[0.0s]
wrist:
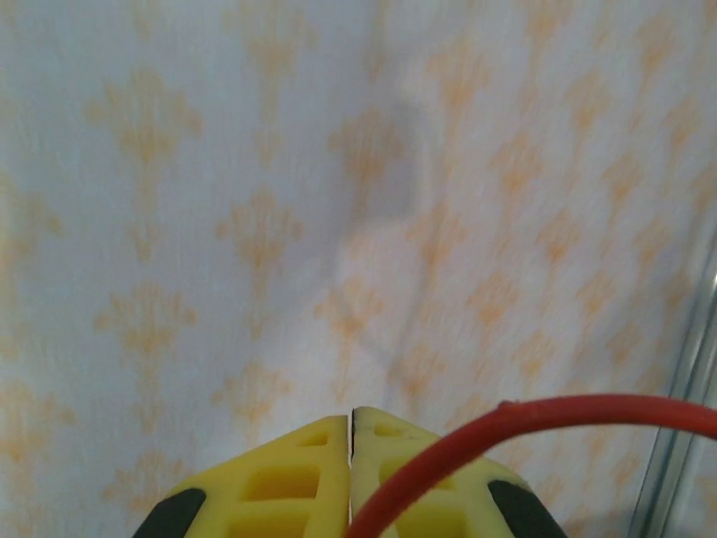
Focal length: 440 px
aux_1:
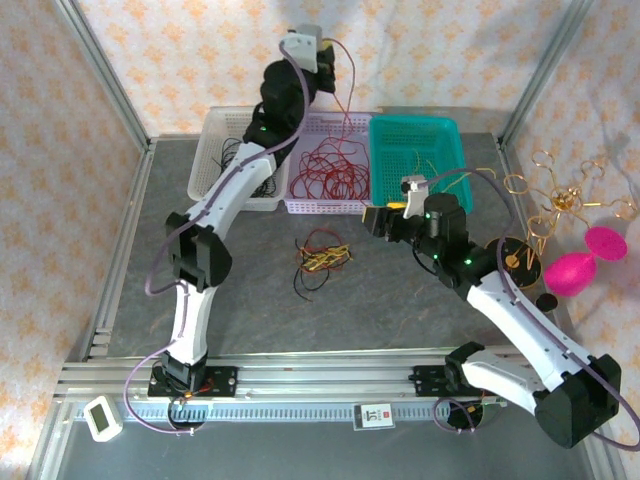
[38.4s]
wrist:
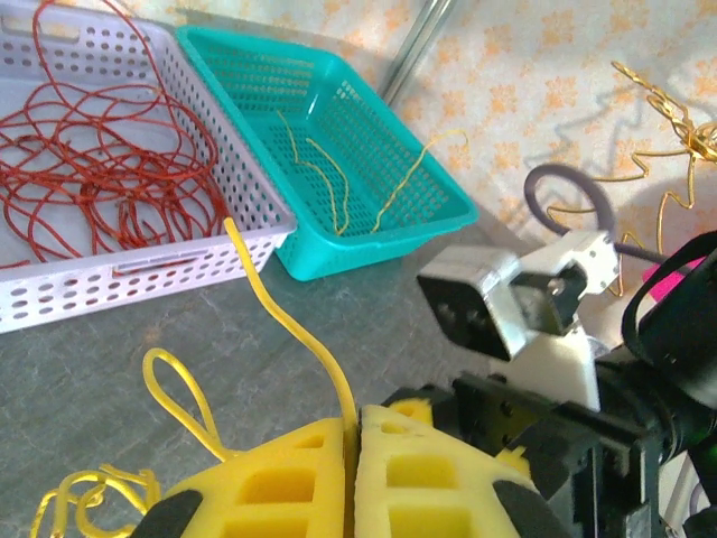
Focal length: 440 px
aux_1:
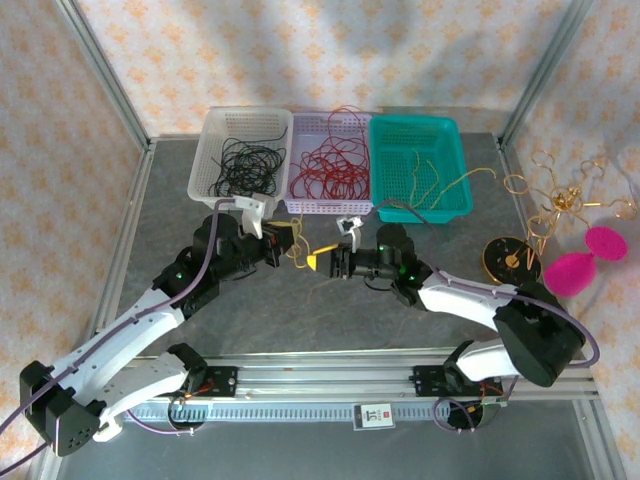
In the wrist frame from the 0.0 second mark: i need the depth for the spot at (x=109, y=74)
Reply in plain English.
Roughly 23.6cm from the viewpoint.
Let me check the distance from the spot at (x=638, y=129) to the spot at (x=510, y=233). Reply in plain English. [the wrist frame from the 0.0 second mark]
Close to 17.6cm.
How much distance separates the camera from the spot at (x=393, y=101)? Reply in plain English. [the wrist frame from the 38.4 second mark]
87.6cm or so.
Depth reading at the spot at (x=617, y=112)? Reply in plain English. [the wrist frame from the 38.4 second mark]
It's 62.5cm away.
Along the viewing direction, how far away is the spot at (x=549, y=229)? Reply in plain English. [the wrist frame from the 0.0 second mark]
Around 40.9cm.
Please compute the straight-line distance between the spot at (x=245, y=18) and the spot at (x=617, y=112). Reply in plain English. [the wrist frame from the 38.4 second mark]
53.9cm
